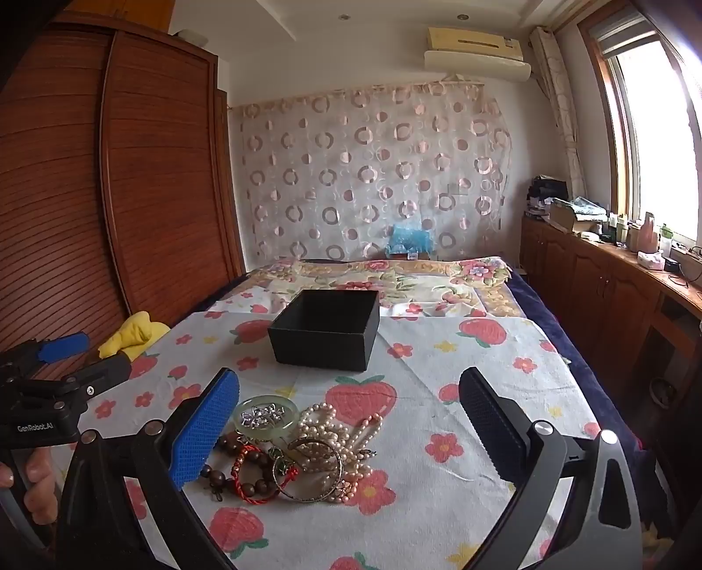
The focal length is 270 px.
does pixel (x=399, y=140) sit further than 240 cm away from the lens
no
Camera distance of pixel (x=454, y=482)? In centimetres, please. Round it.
roughly 18 cm
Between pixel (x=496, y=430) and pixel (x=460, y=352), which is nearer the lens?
pixel (x=496, y=430)
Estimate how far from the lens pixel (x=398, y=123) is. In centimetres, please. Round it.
roughly 179 cm
